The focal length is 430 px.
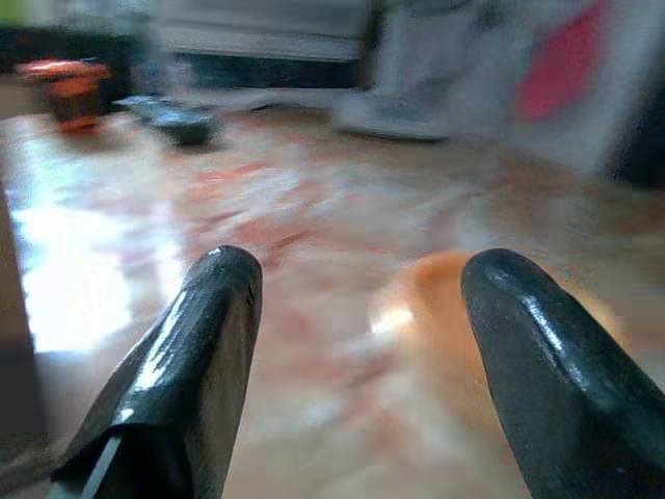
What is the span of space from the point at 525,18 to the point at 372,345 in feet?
3.021

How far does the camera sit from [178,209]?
16.28 inches

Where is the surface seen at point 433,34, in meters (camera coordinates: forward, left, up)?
(1.014, -0.239, 0.523)

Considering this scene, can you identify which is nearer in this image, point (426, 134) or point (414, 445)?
point (414, 445)

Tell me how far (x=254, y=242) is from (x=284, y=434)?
0.675ft

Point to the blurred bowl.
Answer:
[448, 312]

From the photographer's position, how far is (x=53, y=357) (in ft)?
0.730

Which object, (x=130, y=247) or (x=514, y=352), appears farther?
(x=130, y=247)

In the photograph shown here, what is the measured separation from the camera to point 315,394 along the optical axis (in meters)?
0.232

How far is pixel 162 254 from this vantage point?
1.102 ft

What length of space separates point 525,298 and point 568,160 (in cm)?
99.7

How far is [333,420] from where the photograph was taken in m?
0.218

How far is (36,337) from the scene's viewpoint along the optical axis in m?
0.233

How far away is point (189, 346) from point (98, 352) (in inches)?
8.04

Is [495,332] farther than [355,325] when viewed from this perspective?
No

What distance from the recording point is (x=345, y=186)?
55.3cm

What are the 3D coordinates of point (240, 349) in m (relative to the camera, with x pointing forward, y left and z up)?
(0.081, 0.018, -0.019)

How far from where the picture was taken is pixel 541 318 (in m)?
0.071
